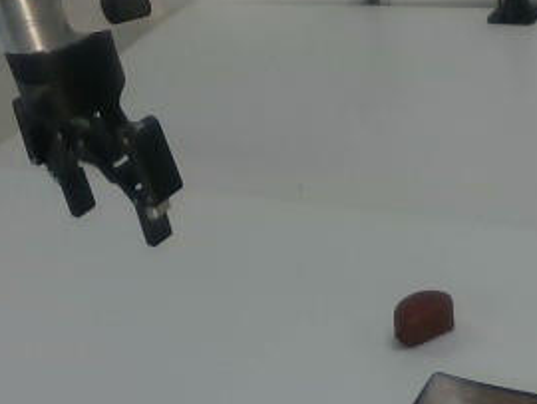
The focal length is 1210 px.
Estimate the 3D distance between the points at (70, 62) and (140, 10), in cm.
6.0
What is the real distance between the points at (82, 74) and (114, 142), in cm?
5.5
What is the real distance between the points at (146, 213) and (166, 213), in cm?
1.5
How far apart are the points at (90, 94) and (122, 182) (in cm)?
7.0
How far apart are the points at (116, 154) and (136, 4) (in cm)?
12.0
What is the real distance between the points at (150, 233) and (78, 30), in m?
0.16
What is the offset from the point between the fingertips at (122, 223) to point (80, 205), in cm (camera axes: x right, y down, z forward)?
-3.6, -1.5, 2.2
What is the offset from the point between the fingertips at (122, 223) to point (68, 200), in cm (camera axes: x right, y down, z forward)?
-4.3, -1.9, 1.3
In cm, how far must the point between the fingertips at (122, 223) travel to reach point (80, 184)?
5.0
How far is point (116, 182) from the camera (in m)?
0.86
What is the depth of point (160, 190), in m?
0.85
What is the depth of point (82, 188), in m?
0.95
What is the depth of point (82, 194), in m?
0.95
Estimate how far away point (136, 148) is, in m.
0.83
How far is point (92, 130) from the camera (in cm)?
85.5
